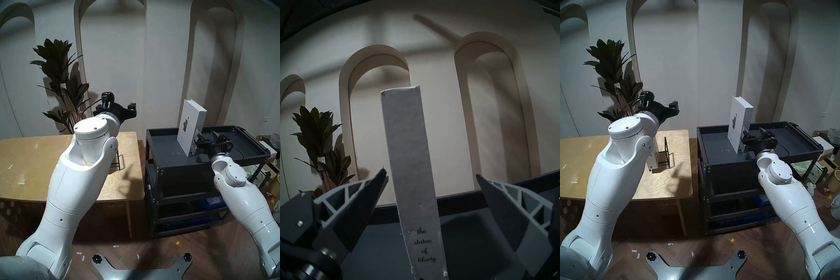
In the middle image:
Judging by eye, the point at (x=551, y=54) is 4.2 ft from the camera.
From the lens, the tall white book located at (x=410, y=166) is about 0.4 ft away.
The depth of the point at (x=349, y=32) is 4.8 ft.
